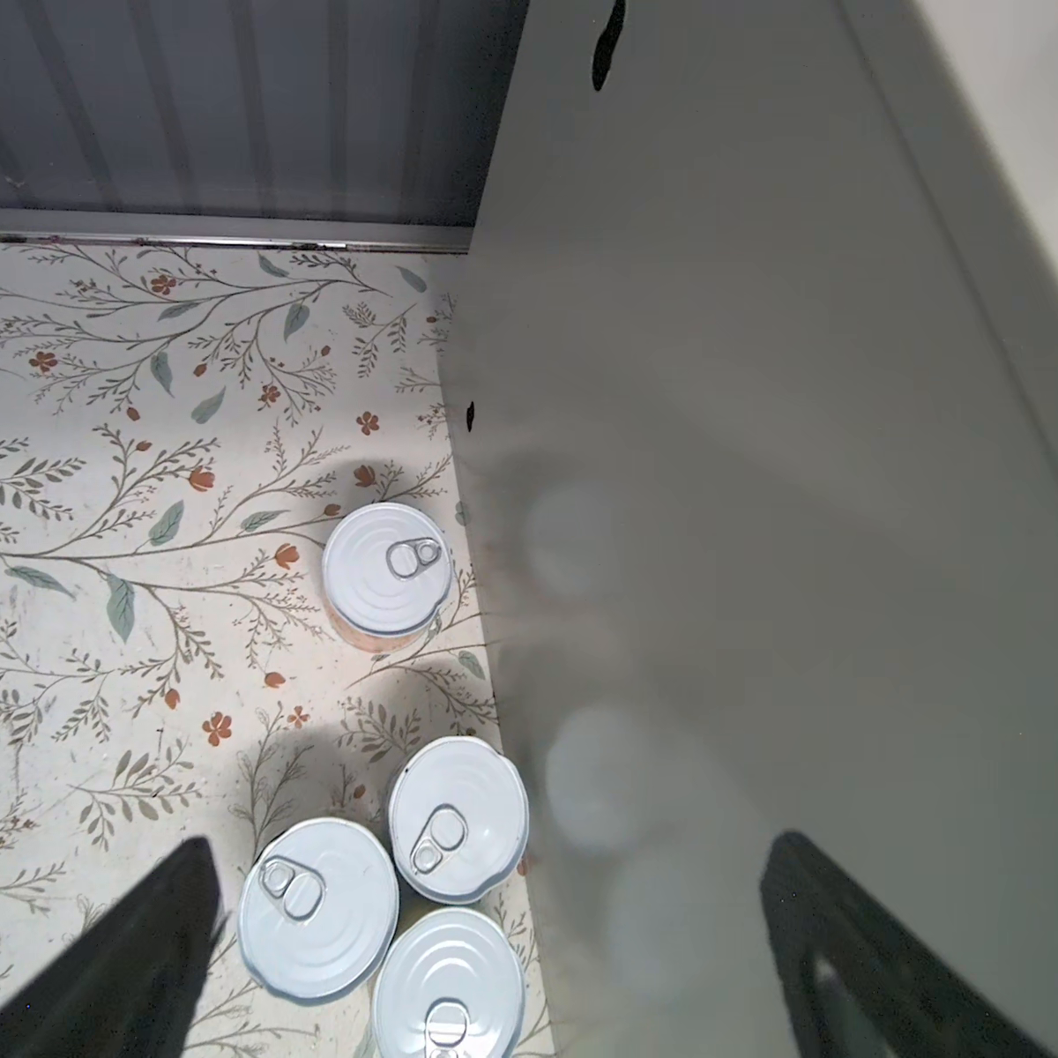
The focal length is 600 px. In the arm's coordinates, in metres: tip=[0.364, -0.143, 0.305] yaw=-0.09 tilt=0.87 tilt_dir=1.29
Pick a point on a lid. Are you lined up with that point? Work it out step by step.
Lid: at (316, 909)
Where the gripper would land if lowered straight down: (389, 814)
Error right in the image ≈ -0.033 m
Error up in the image ≈ -0.038 m
Image right, in the arm's axes = (cos(yaw), sin(yaw)) = (cos(-0.09), sin(-0.09)) = (0.996, -0.090)
Image up, in the arm's axes = (-sin(yaw), cos(yaw)) = (0.090, 0.996)
Move = error right × image right + error up × image up = -0.033 × (0.996, -0.090) + (-0.038) × (0.090, 0.996) = (-0.036, -0.035) m
New position = tip + move = (0.364, -0.143) + (-0.036, -0.035) = (0.328, -0.178) m
Length of the move = √((-0.036)² + (-0.035)²) = 0.050 m
Lined up (within 0.02 m)? 0.050 ≥ 0.02, so no
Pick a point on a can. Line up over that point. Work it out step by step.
Can: at (387, 563)
Where the gripper would land if lowered straight down: (389, 814)
Error right in the image ≈ -0.008 m
Error up in the image ≈ 0.125 m
Image right, in the arm's axes = (cos(yaw), sin(yaw)) = (cos(-0.09), sin(-0.09)) = (0.996, -0.090)
Image up, in the arm's axes = (-sin(yaw), cos(yaw)) = (0.090, 0.996)
Move = error right × image right + error up × image up = -0.008 × (0.996, -0.090) + 0.125 × (0.090, 0.996) = (0.003, 0.125) m
New position = tip + move = (0.364, -0.143) + (0.003, 0.125) = (0.367, -0.018) m
Length of the move = √(0.003² + 0.125²) = 0.125 m
Already lined up (within 0.02 m)? 0.125 ≥ 0.02, so no
